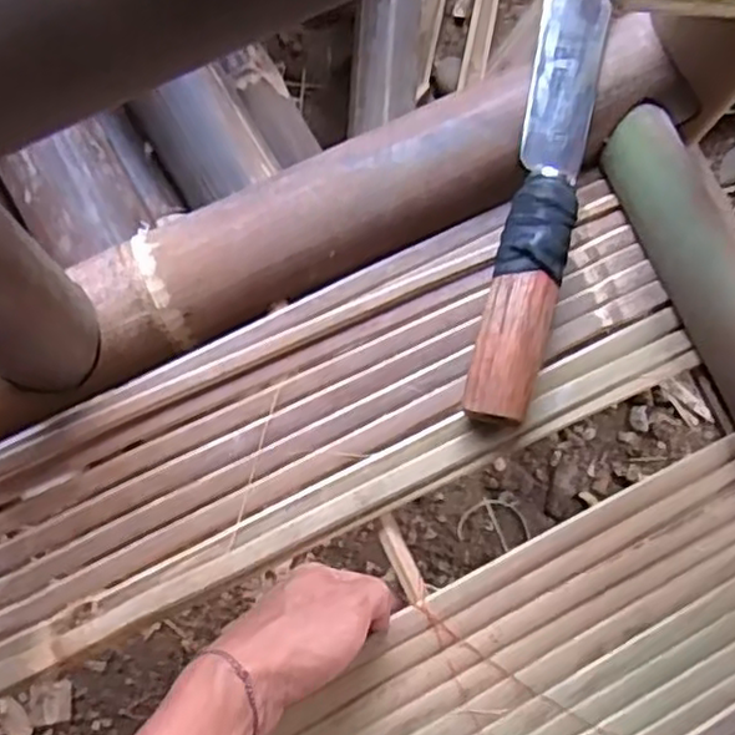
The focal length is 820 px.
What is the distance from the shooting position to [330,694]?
428 mm

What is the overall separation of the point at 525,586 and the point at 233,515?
166mm

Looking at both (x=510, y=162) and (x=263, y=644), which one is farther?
(x=510, y=162)

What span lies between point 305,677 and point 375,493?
0.114 meters

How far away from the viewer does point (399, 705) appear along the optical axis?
0.430m

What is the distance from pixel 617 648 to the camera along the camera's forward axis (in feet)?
1.451

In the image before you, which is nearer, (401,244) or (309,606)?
(309,606)

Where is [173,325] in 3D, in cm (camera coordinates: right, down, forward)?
(-10.5, -2.2, 45.4)

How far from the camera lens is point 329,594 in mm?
387

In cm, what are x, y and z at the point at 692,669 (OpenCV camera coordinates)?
(18.2, 16.9, 44.3)

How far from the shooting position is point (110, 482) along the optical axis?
1.460ft

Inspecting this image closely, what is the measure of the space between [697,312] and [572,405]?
93 millimetres

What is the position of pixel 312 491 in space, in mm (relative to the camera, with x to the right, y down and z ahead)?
(-30, 68, 448)

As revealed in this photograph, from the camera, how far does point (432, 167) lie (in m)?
0.463

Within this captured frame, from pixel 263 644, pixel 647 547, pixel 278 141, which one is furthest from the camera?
pixel 278 141

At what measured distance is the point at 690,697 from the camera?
17.34 inches

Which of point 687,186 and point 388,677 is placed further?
point 687,186

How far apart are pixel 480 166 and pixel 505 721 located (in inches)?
12.05

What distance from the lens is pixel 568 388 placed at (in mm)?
471

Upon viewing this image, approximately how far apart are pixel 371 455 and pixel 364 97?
15.27 inches

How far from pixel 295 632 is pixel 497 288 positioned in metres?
0.209

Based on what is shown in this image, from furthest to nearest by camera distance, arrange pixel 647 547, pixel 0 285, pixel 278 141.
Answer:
pixel 278 141 → pixel 647 547 → pixel 0 285

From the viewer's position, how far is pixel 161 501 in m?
0.446
